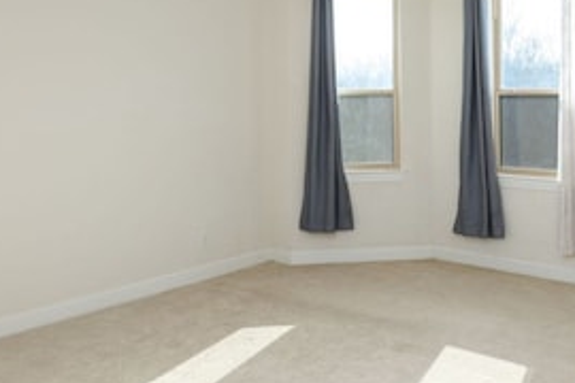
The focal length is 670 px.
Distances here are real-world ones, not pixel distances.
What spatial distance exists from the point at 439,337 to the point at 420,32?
2.64m

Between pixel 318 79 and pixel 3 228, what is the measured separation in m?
2.37

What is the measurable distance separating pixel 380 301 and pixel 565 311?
1231 millimetres

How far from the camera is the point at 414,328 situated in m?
4.11

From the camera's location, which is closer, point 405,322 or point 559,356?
point 559,356

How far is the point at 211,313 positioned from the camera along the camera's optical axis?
15.3 feet

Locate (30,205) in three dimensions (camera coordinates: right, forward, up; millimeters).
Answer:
(-1528, 4610, -51)

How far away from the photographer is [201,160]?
5483mm

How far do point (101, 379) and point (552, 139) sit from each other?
3.40 meters

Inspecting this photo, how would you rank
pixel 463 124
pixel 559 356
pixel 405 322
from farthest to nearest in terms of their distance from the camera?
pixel 463 124
pixel 405 322
pixel 559 356

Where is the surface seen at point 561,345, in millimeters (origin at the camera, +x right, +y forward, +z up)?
(1534, 3683, -871)

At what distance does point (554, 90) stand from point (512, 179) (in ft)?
2.58

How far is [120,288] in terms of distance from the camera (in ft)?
16.6

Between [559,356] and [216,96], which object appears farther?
[216,96]

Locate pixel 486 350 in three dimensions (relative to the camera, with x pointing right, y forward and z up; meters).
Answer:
(1.11, 3.71, -0.87)

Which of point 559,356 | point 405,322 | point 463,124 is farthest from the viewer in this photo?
point 463,124

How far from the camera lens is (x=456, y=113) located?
5.36 m

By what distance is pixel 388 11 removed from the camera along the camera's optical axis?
552 cm

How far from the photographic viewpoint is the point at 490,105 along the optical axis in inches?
200

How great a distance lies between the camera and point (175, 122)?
208 inches

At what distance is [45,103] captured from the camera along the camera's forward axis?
4.61 m

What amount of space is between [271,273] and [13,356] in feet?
6.35

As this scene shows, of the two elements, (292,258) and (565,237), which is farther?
(292,258)
